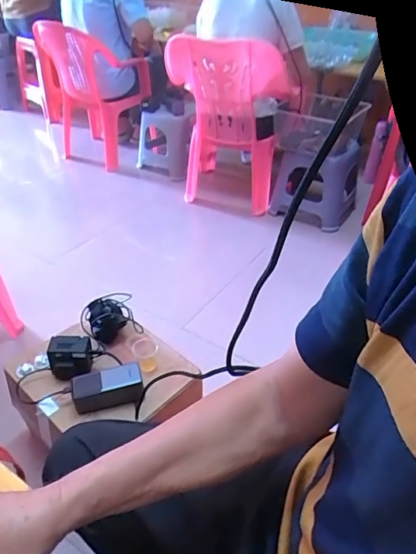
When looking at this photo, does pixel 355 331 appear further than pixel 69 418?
No

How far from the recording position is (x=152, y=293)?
5.186 ft

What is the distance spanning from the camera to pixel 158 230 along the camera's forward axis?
5.871ft

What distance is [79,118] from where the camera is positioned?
2.60 metres

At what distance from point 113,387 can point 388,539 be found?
1.938 ft

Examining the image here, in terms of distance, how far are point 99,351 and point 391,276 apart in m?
0.72

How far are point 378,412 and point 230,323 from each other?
3.668 feet

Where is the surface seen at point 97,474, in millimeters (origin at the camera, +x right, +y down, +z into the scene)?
(-96, 171, 379)

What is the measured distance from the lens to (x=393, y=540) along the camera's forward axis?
0.939ft

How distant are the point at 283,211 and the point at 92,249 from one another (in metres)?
0.82

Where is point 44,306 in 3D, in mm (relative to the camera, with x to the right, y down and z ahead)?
(-575, 105, 1540)

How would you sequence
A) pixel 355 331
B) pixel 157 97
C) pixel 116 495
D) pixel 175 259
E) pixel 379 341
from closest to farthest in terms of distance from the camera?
pixel 379 341, pixel 355 331, pixel 116 495, pixel 175 259, pixel 157 97

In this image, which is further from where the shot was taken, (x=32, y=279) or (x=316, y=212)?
(x=316, y=212)

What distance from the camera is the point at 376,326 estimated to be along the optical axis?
0.31 meters

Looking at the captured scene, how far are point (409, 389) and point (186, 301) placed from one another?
4.411 ft

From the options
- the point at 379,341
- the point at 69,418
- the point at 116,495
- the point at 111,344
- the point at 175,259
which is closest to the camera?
the point at 379,341

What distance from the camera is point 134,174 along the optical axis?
2215 millimetres

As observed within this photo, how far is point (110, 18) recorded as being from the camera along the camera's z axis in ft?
6.35

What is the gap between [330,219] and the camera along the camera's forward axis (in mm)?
1744

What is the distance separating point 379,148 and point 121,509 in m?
1.96

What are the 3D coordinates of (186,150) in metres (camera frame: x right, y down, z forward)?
(-0.103, -0.612, 2.113)

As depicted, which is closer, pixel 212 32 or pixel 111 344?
pixel 111 344

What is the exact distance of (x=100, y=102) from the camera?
210.0cm
